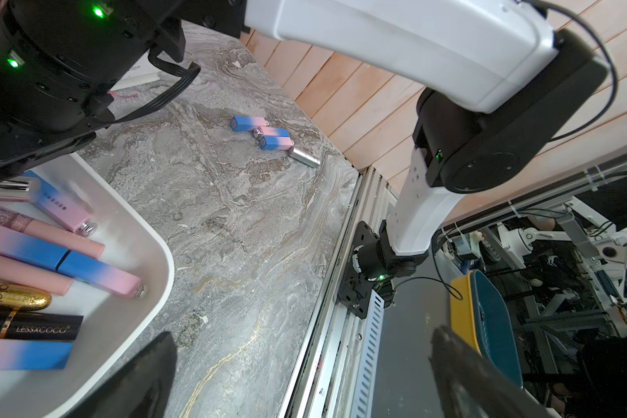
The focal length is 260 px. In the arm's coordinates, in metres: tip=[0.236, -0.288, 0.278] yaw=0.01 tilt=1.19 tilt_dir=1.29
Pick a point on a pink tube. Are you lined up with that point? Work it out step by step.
Pink tube: at (28, 225)
Going straight down, the gripper lands at: (154, 373)
Gap right in the image ~ -0.149 m
Gap up in the image ~ 0.105 m
Image right, in the arm's axes = (cos(yaw), sin(yaw)) = (cos(0.01), sin(0.01)) = (1.000, 0.010)
Image up, in the arm's axes = (-sin(yaw), cos(yaw)) = (-0.010, 1.000)
Move = gap right * image right + gap up * image up = -0.149 * (1.000, 0.010) + 0.105 * (-0.010, 1.000) = (-0.150, 0.104) m
New position = tip + move = (0.236, -0.288) + (-0.150, 0.104) = (0.086, -0.184) m
Length of the move = sqrt((-0.150)**2 + 0.104**2) = 0.183 m
Lined up (within 0.02 m)? 0.183 >= 0.02, so no
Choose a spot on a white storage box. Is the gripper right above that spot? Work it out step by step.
White storage box: at (0, 394)
Going straight down, the gripper lands at: (154, 373)
Gap right in the image ~ -0.111 m
Gap up in the image ~ -0.017 m
Image right, in the arm's axes = (cos(yaw), sin(yaw)) = (cos(0.01), sin(0.01)) = (1.000, 0.010)
Image up, in the arm's axes = (-sin(yaw), cos(yaw)) = (-0.010, 1.000)
Move = gap right * image right + gap up * image up = -0.111 * (1.000, 0.010) + (-0.017) * (-0.010, 1.000) = (-0.111, -0.018) m
New position = tip + move = (0.236, -0.288) + (-0.111, -0.018) = (0.125, -0.306) m
Length of the move = sqrt((-0.111)**2 + (-0.018)**2) = 0.112 m
Lined up (within 0.02 m)? 0.112 >= 0.02, so no
